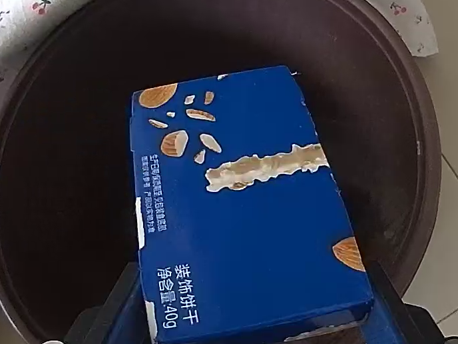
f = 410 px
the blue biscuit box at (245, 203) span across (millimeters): 57
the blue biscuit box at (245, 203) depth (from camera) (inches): 4.5
